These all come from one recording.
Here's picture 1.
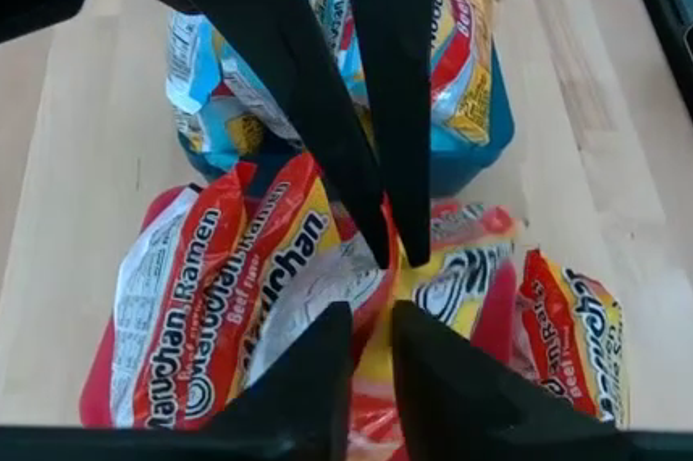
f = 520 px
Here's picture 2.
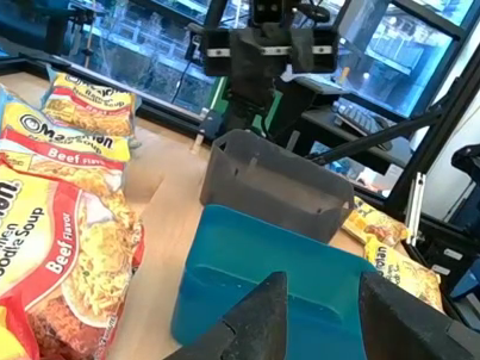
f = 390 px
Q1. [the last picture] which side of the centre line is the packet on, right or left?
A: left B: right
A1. A

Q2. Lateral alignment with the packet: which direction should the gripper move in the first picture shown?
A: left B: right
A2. B

